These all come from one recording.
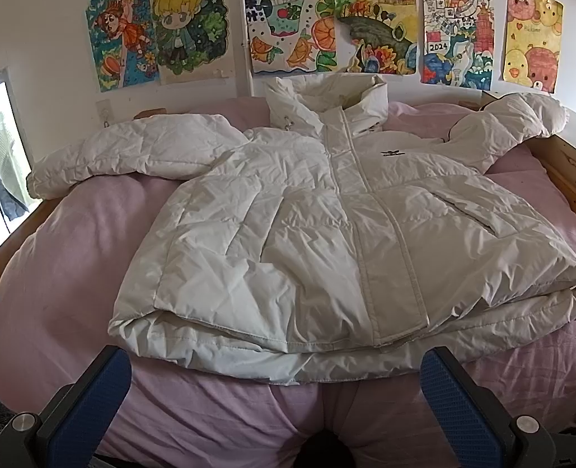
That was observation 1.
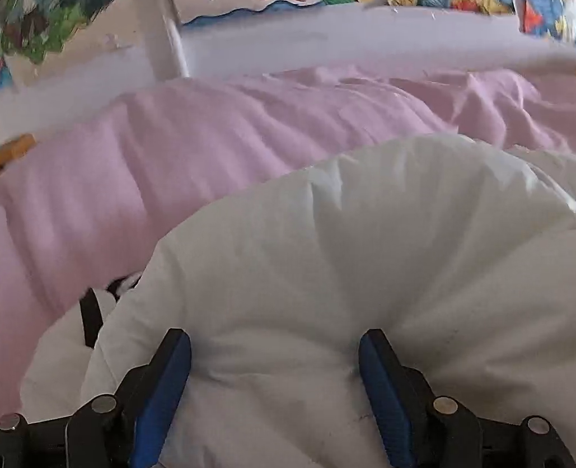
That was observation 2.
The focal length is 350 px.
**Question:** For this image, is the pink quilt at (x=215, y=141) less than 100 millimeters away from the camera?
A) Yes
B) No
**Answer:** B

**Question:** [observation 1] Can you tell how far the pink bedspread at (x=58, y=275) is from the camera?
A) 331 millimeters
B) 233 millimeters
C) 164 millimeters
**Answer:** A

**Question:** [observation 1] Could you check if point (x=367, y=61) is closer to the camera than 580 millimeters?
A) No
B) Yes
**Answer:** A

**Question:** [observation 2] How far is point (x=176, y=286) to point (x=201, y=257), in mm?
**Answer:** 14 millimeters.

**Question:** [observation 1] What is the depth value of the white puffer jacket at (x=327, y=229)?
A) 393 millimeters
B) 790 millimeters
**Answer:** A

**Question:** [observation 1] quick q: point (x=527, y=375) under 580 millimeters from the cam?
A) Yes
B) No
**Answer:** A

